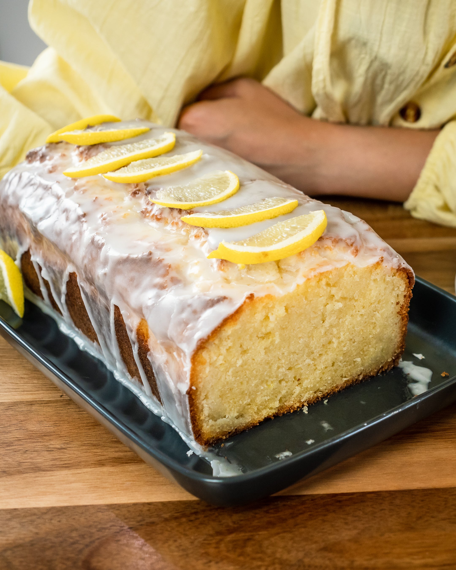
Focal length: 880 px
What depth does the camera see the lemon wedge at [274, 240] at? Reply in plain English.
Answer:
The range from the camera to the lemon wedge at [274, 240] is 14.6 in.
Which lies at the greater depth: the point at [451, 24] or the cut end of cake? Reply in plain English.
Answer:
Of the point at [451, 24] and the cut end of cake, the camera is farther from the point at [451, 24].
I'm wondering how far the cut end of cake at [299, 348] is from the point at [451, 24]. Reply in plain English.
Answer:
The actual distance between the point at [451, 24] and the cut end of cake at [299, 348] is close to 10.6 in.
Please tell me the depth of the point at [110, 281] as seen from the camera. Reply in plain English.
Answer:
The picture puts the point at [110, 281] at a depth of 15.8 in.
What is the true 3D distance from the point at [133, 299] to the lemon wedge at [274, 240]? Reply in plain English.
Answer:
In the real scene, the point at [133, 299] and the lemon wedge at [274, 240] are separated by 2.7 in, point to point.
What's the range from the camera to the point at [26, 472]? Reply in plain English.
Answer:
The camera's distance to the point at [26, 472] comes out to 14.4 in.
